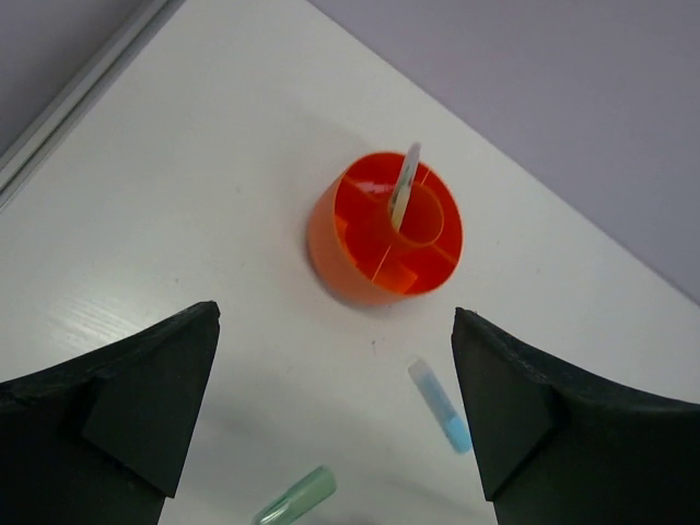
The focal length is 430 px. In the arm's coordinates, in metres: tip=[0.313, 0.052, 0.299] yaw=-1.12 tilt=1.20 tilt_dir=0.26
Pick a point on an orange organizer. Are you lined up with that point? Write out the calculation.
Orange organizer: at (383, 230)
Where the gripper would land if it went straight down: (207, 359)
Offset right in the image ≈ 0.130 m
Offset up in the image ≈ 0.116 m
Image right, in the arm's axes = (cos(yaw), sin(yaw)) = (cos(-1.12), sin(-1.12)) = (0.436, -0.900)
Image up, in the arm's axes = (-sin(yaw), cos(yaw)) = (0.900, 0.436)
Move = offset right * image right + offset up * image up = 0.130 * (0.436, -0.900) + 0.116 * (0.900, 0.436) = (0.161, -0.066) m
Target = tip + move = (0.313, 0.052) + (0.161, -0.066) = (0.474, -0.014) m
Length of the move = sqrt(0.161^2 + (-0.066)^2) = 0.174 m
Lined up (within 0.02 m)? 0.174 >= 0.02, so no
